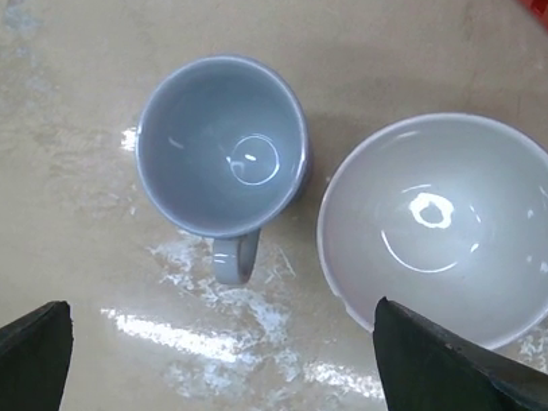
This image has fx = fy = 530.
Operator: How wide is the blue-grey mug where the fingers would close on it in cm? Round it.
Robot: It's about 8 cm across.
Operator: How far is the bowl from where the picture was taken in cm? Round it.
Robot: Depth: 30 cm.
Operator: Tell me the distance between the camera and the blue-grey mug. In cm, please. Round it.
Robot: I'd say 32 cm.
